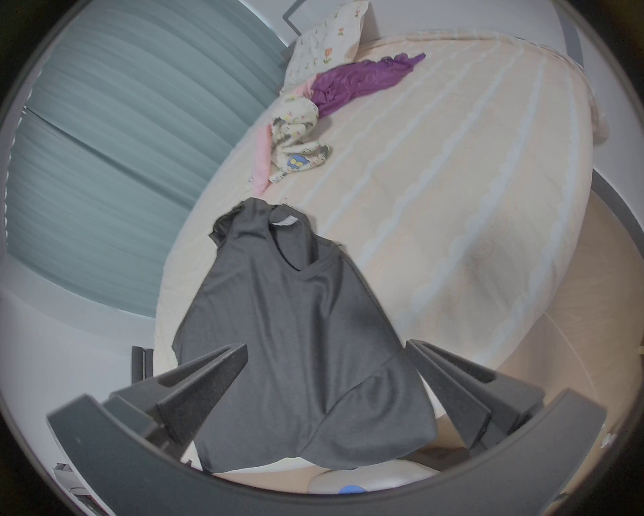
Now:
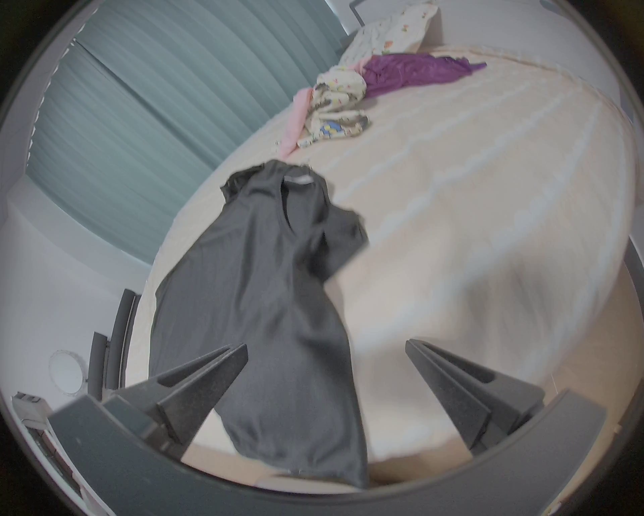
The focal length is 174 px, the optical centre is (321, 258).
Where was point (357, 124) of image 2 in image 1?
[319, 154]
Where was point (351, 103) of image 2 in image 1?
[309, 130]
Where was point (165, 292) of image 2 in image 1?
[181, 344]
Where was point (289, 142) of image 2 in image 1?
[261, 180]
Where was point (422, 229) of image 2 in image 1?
[393, 250]
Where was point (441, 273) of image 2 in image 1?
[414, 283]
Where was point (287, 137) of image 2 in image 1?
[259, 175]
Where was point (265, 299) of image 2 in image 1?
[285, 331]
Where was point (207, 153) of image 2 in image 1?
[179, 194]
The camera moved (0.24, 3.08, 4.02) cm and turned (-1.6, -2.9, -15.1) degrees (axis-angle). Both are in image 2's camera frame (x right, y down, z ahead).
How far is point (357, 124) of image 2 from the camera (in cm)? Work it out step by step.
In image 1: (319, 154)
Lens distortion: too large to triangulate
Depth ≈ 23.5 cm
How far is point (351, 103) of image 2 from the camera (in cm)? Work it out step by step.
In image 1: (309, 130)
Lens distortion: too large to triangulate
Depth ≈ 27.1 cm
